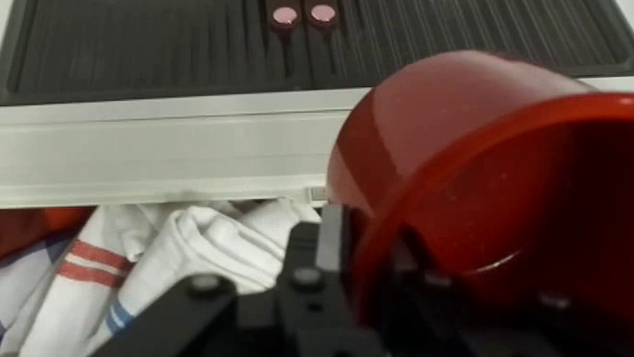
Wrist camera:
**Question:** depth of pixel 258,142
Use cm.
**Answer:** 37.2 cm.

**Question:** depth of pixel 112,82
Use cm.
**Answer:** 40.0 cm.

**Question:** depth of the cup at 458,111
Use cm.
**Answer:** 14.9 cm.

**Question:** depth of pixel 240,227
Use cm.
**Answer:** 35.1 cm.

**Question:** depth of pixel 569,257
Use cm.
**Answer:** 21.0 cm.

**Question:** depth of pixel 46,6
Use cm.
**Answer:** 44.2 cm.

